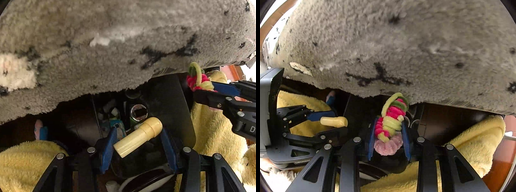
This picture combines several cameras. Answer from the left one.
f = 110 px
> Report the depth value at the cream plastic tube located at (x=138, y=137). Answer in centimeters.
Approximately 10.1 centimeters.
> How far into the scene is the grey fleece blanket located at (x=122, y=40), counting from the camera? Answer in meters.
Approximately 0.076 meters.
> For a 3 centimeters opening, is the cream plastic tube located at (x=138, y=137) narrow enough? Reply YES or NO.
YES.
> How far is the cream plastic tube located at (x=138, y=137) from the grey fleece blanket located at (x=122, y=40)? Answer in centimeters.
Approximately 8.7 centimeters.
